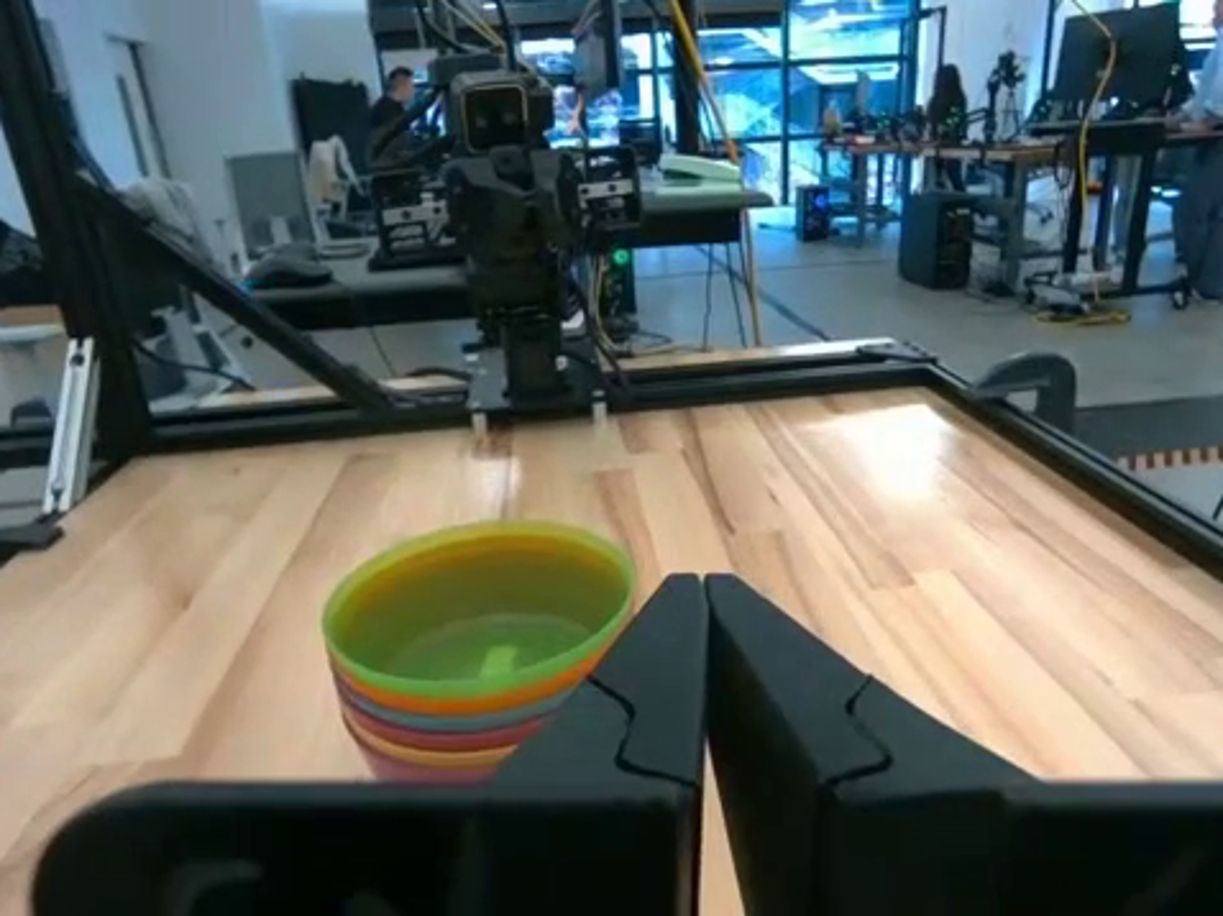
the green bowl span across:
0.11 meters
